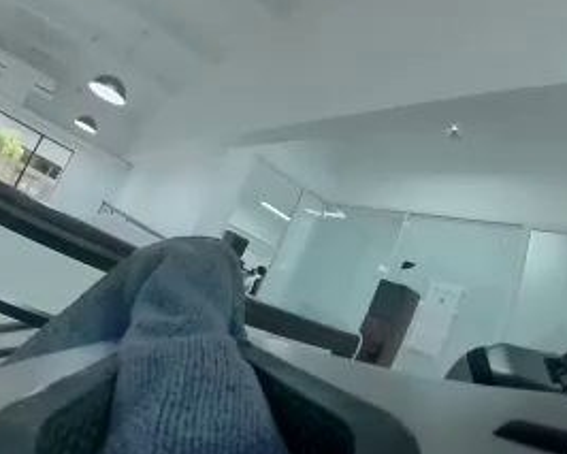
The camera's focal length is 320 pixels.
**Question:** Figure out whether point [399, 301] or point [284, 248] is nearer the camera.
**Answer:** point [399, 301]

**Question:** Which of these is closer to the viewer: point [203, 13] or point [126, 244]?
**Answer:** point [126, 244]

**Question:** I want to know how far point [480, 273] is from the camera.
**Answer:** roughly 296 centimetres

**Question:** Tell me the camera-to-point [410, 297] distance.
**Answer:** roughly 137 centimetres

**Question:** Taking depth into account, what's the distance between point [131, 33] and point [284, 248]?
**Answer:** roughly 370 centimetres

